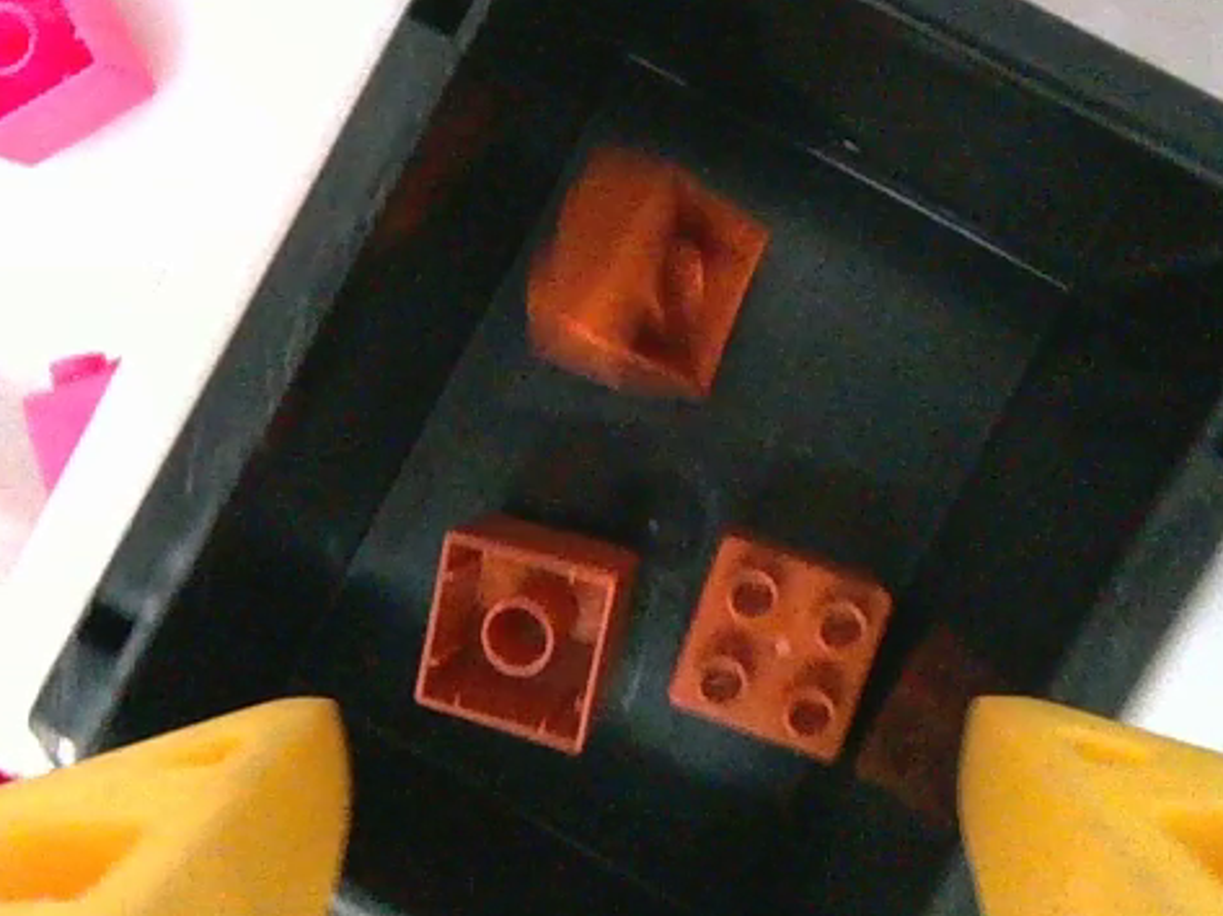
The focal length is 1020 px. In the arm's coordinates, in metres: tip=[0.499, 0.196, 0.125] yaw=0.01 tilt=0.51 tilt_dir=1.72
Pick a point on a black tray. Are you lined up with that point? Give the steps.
Black tray: at (1053, 291)
Spot straight below the gripper: (690, 587)
Error right in the image ~ 0.070 m
Error up in the image ~ 0.054 m
Image right, in the arm's axes = (cos(yaw), sin(yaw)) = (cos(0.01), sin(0.01)) = (1.000, 0.010)
Image up, in the arm's axes = (-sin(yaw), cos(yaw)) = (-0.010, 1.000)
Move = error right * image right + error up * image up = 0.070 * (1.000, 0.010) + 0.054 * (-0.010, 1.000) = (0.069, 0.055) m
Goal = tip + move = (0.499, 0.196) + (0.069, 0.055) = (0.568, 0.251) m
Distance to move = sqrt(0.069**2 + 0.055**2) = 0.088 m
Lined up (within 0.02 m)? 0.088 >= 0.02, so no
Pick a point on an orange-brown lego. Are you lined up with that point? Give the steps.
Orange-brown lego: at (784, 637)
Spot straight below the gripper: (690, 587)
Error right in the image ~ 0.017 m
Error up in the image ~ -0.008 m
Image right, in the arm's axes = (cos(yaw), sin(yaw)) = (cos(0.01), sin(0.01)) = (1.000, 0.010)
Image up, in the arm's axes = (-sin(yaw), cos(yaw)) = (-0.010, 1.000)
Move = error right * image right + error up * image up = 0.017 * (1.000, 0.010) + (-0.008) * (-0.010, 1.000) = (0.017, -0.008) m
Goal = tip + move = (0.499, 0.196) + (0.017, -0.008) = (0.516, 0.188) m
Distance to move = sqrt(0.017**2 + (-0.008)**2) = 0.019 m
Lined up (within 0.02 m)? 0.019 < 0.02, so yes
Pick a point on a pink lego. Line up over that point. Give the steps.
Pink lego: at (24, 50)
Spot straight below the gripper: (690, 587)
Error right in the image ~ -0.123 m
Error up in the image ~ 0.099 m
Image right, in the arm's axes = (cos(yaw), sin(yaw)) = (cos(0.01), sin(0.01)) = (1.000, 0.010)
Image up, in the arm's axes = (-sin(yaw), cos(yaw)) = (-0.010, 1.000)
Move = error right * image right + error up * image up = -0.123 * (1.000, 0.010) + 0.099 * (-0.010, 1.000) = (-0.124, 0.098) m
Goal = tip + move = (0.499, 0.196) + (-0.124, 0.098) = (0.375, 0.294) m
Distance to move = sqrt((-0.124)**2 + 0.098**2) = 0.158 m
Lined up before the move (within 0.02 m)? 0.158 >= 0.02, so no
